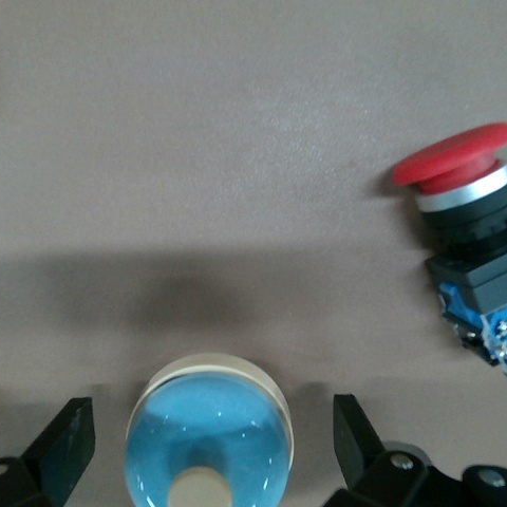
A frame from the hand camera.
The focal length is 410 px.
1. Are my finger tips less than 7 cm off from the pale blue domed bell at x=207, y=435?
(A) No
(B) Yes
(B) Yes
